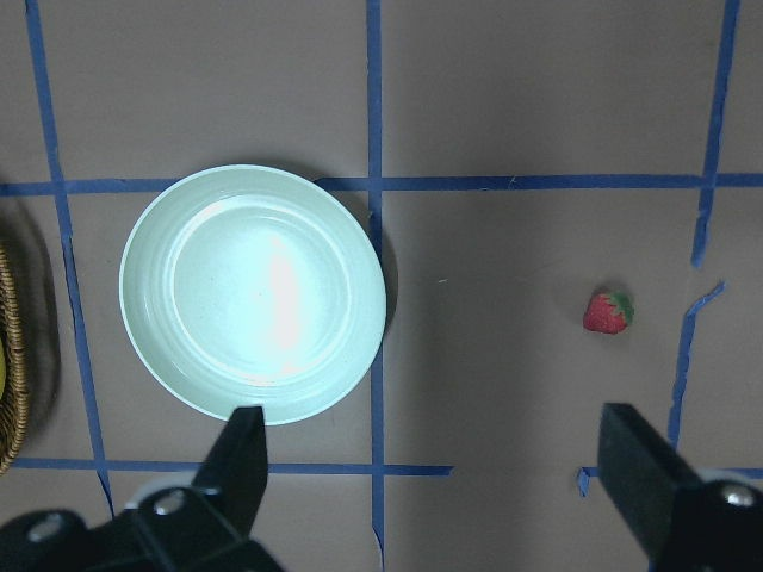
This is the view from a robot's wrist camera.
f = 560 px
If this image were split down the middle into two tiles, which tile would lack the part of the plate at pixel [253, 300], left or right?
right
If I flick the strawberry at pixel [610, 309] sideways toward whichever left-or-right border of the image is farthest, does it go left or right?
left
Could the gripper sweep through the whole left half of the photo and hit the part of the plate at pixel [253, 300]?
yes
